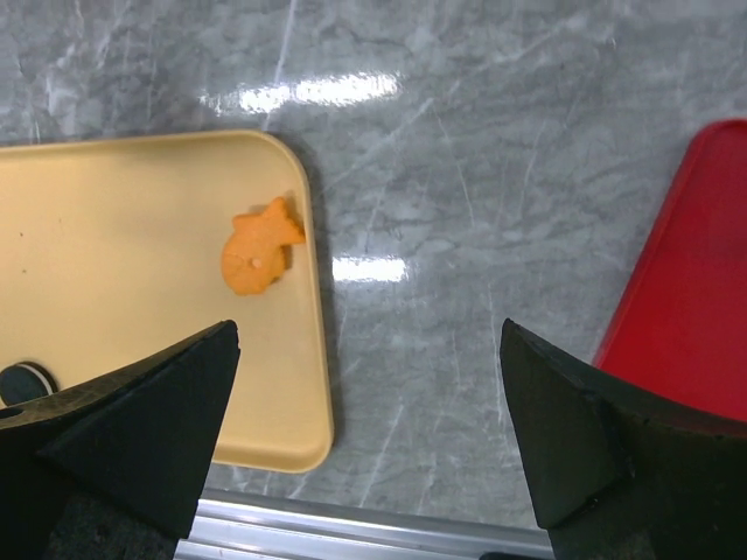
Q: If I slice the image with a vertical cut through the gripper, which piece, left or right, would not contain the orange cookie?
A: right
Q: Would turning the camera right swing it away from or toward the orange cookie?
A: away from
